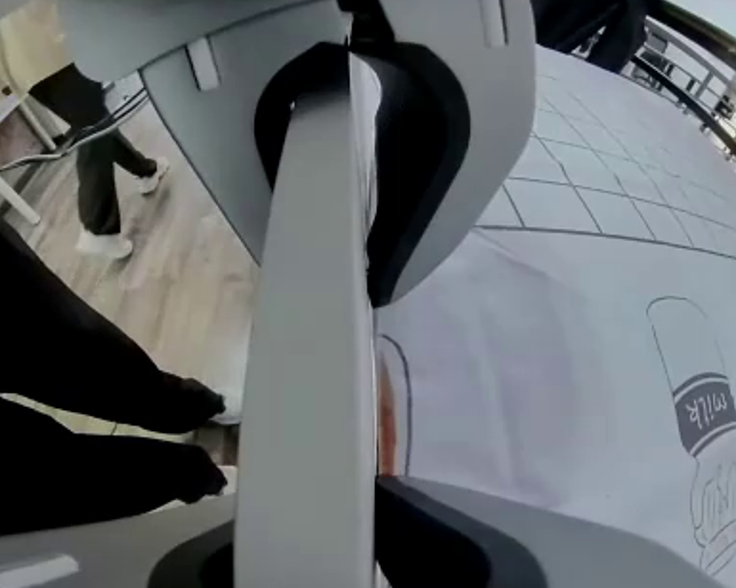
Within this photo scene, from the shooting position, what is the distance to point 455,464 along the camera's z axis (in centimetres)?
10.5

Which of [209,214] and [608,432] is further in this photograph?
[209,214]

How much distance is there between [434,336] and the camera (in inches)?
5.29

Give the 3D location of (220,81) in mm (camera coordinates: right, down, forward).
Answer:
(-33, -51, 56)

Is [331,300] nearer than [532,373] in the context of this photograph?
Yes

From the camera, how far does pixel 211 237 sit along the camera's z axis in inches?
45.24

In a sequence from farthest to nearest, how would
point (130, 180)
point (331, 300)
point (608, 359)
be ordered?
point (130, 180)
point (608, 359)
point (331, 300)

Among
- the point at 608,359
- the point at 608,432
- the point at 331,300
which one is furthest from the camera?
the point at 608,359

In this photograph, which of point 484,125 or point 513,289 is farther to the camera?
point 513,289

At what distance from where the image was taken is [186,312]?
96.6 centimetres

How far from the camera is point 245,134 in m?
0.067

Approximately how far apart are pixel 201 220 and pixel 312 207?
1.391 metres

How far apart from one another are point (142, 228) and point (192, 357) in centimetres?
80.5

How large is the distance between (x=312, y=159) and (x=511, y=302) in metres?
0.120

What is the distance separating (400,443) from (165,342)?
1.096 metres

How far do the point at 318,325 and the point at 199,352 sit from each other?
1.034m

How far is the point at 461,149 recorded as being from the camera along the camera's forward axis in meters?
0.076

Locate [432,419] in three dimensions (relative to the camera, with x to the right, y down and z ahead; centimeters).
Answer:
(2.8, 5.3, 11.4)

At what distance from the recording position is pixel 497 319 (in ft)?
0.462

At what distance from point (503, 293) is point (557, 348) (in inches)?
1.58

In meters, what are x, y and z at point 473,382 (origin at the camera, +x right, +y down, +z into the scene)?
(0.048, 0.039, 0.123)

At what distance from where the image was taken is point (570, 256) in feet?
0.546

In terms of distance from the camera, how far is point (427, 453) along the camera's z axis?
0.107 metres
